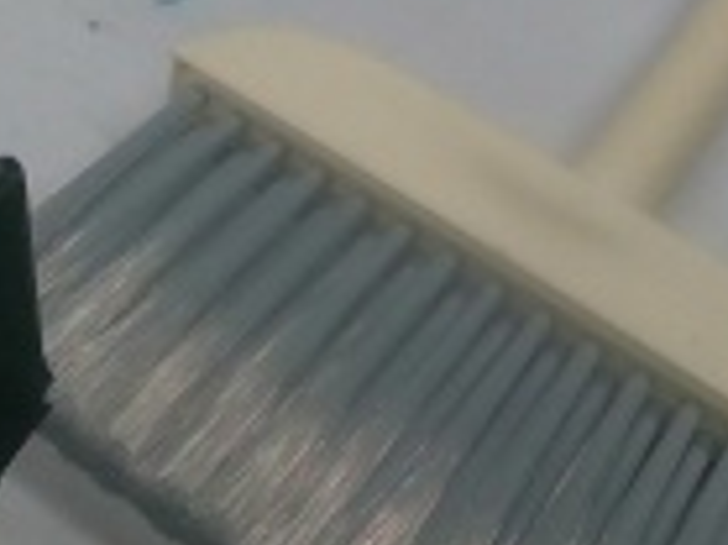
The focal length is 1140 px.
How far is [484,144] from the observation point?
0.743 feet

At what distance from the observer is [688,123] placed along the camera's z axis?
26.4cm

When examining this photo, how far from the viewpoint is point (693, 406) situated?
0.655 ft

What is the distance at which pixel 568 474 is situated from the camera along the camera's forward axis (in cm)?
18.6

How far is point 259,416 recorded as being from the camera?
0.181m

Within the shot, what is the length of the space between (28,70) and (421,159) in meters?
0.085

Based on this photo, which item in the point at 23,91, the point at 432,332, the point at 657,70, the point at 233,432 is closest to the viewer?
the point at 233,432

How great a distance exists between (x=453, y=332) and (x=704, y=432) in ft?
0.153

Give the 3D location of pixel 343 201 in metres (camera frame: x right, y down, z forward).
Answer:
(-0.004, -0.013, 0.214)

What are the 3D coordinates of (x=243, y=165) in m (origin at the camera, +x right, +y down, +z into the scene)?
(-0.023, -0.020, 0.214)

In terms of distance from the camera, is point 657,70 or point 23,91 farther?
point 657,70

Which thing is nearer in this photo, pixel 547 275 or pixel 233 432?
pixel 233 432

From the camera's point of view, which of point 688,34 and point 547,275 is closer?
point 547,275

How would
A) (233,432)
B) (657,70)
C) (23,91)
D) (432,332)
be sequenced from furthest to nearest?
(657,70) → (23,91) → (432,332) → (233,432)

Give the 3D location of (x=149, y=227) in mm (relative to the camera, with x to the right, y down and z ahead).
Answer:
(-38, -8, 200)

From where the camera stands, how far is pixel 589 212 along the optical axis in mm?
221

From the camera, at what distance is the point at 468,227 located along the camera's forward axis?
20.8 centimetres

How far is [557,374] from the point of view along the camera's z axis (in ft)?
0.654

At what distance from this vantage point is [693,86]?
27.1cm

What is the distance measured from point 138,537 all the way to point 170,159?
7.1 centimetres

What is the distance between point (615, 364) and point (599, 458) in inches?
0.80

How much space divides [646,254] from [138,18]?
0.123m

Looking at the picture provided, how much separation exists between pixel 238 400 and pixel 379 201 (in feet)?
0.167
